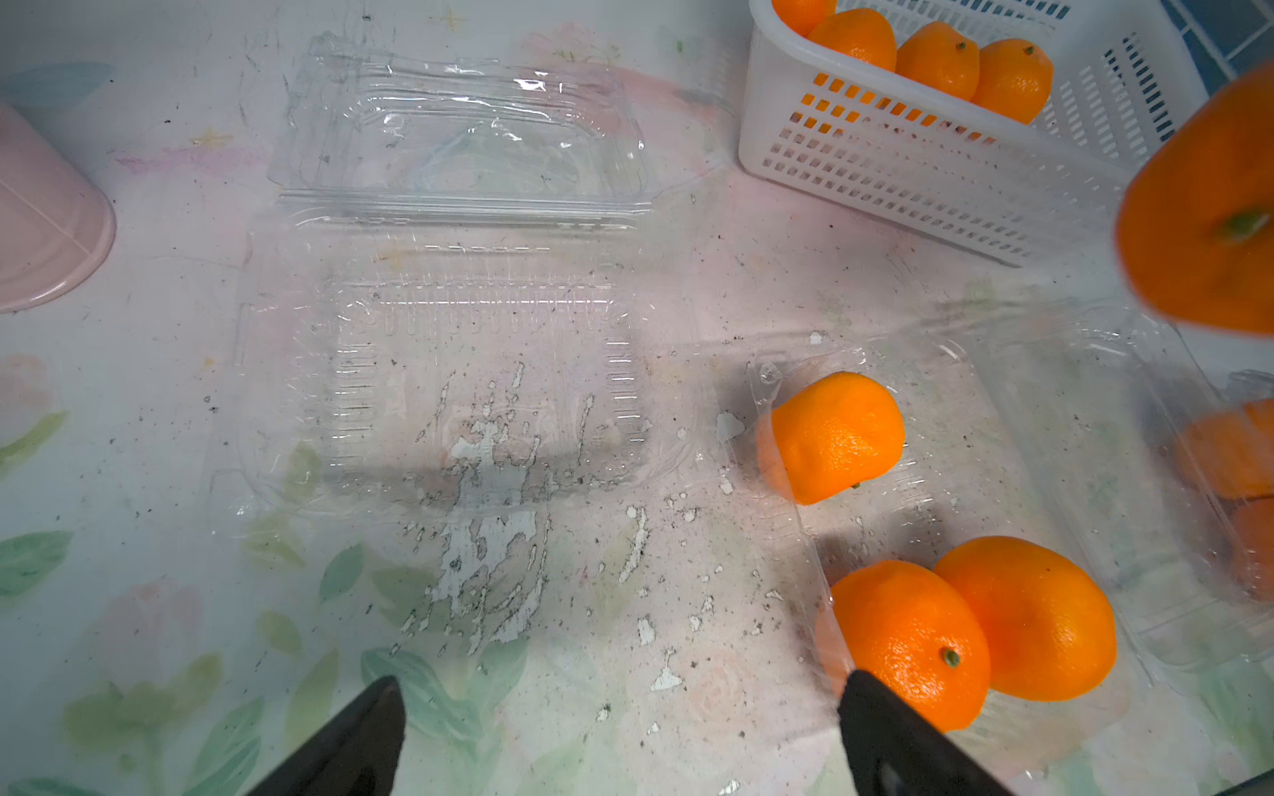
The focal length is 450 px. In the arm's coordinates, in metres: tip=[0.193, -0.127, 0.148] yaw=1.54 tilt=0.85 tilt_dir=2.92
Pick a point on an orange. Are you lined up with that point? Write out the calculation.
Orange: at (1042, 609)
Going straight down, the gripper lands at: (561, 636)
Gap right in the image: about 0.216 m
Gap up in the image: about 0.013 m
Image right, in the arm's axes = (cos(yaw), sin(yaw)) = (cos(1.54), sin(1.54)) = (0.031, 1.000)
Image up, in the arm's axes = (-sin(yaw), cos(yaw)) = (-1.000, 0.031)
Move = gap right * image right + gap up * image up = 0.216 * (0.031, 1.000) + 0.013 * (-1.000, 0.031) = (-0.006, 0.216) m
Goal = tip + move = (0.193, -0.127) + (-0.006, 0.216) = (0.187, 0.089) m
Length of the move = sqrt((-0.006)^2 + 0.216^2) = 0.216 m
Lined up (within 0.02 m)? 0.216 >= 0.02, so no
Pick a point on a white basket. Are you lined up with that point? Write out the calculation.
White basket: at (851, 134)
Going straight down, the gripper lands at: (561, 636)
Gap right in the image: about 0.177 m
Gap up in the image: about 0.297 m
Image right, in the arm's axes = (cos(yaw), sin(yaw)) = (cos(1.54), sin(1.54)) = (0.031, 1.000)
Image up, in the arm's axes = (-sin(yaw), cos(yaw)) = (-1.000, 0.031)
Move = gap right * image right + gap up * image up = 0.177 * (0.031, 1.000) + 0.297 * (-1.000, 0.031) = (-0.292, 0.186) m
Goal = tip + move = (0.193, -0.127) + (-0.292, 0.186) = (-0.099, 0.059) m
Length of the move = sqrt((-0.292)^2 + 0.186^2) = 0.346 m
Lined up (within 0.02 m)? 0.346 >= 0.02, so no
